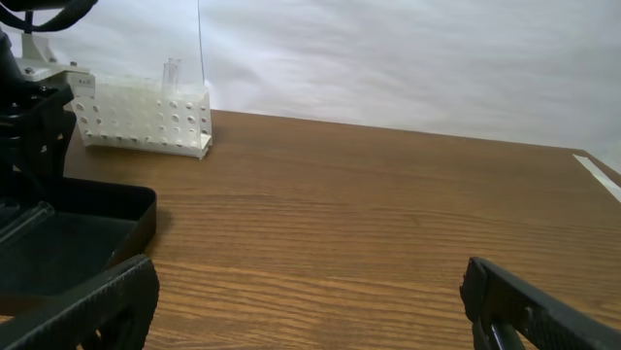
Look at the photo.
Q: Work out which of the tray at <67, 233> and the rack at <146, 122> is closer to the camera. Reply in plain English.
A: From the camera's viewpoint, the closer of the tray at <67, 233> and the rack at <146, 122> is the tray.
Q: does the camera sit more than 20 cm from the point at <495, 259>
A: Yes.
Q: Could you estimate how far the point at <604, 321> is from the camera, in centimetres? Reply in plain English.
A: The picture puts the point at <604, 321> at a depth of 30.7 cm.
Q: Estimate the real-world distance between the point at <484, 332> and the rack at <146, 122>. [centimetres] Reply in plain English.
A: The point at <484, 332> and the rack at <146, 122> are 47.6 cm apart.
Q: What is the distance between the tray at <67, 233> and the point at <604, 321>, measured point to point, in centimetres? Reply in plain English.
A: The distance of the tray at <67, 233> from the point at <604, 321> is about 54.1 cm.
